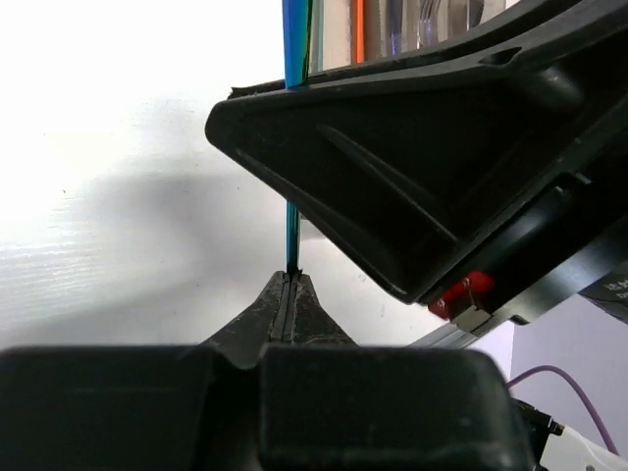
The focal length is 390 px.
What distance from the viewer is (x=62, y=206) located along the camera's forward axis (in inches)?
7.95

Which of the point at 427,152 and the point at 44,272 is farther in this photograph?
the point at 44,272

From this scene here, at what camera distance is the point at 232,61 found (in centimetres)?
25.6

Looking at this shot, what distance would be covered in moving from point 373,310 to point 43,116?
0.319 metres

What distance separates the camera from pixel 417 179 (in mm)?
106

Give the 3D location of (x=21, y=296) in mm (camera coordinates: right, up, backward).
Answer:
(-146, -29, -195)

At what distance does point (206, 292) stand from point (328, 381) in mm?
246

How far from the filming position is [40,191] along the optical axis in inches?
7.66

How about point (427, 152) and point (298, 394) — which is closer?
point (298, 394)

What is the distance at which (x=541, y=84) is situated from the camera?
8.1 centimetres

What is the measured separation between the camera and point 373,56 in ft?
1.121

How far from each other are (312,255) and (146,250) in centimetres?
14.1

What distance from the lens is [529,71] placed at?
0.080 meters

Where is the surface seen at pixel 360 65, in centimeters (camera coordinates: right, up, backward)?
(1.6, 5.0, -11.1)

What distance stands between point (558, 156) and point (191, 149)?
0.211 meters

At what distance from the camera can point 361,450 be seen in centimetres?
2.9

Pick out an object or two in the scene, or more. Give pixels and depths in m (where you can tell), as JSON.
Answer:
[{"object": "thin blue-purple iridescent knife", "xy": [292, 235]}, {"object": "slim orange chopstick", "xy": [360, 29], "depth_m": 0.326}]

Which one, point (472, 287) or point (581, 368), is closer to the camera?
point (472, 287)
